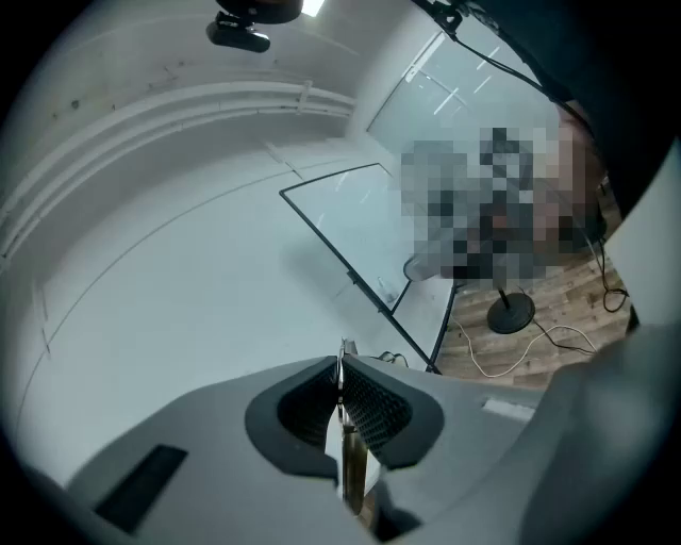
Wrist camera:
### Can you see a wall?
yes

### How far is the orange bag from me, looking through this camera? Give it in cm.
no orange bag in view

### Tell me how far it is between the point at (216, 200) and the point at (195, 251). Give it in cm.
43.9 centimetres

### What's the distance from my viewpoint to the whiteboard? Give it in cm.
97.3 centimetres

